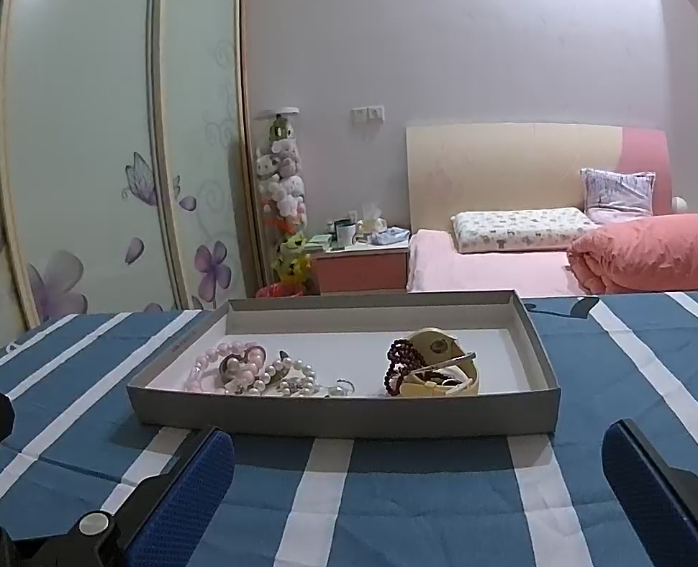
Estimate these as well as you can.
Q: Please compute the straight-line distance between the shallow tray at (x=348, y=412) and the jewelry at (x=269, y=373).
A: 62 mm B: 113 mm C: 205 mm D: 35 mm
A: B
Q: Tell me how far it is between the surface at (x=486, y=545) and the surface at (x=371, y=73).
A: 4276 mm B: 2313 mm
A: B
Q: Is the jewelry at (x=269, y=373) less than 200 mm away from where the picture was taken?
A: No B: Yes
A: A
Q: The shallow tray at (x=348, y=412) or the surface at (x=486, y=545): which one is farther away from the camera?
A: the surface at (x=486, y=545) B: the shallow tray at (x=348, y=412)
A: B
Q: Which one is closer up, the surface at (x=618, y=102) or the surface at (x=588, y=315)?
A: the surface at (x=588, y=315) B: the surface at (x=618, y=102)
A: A
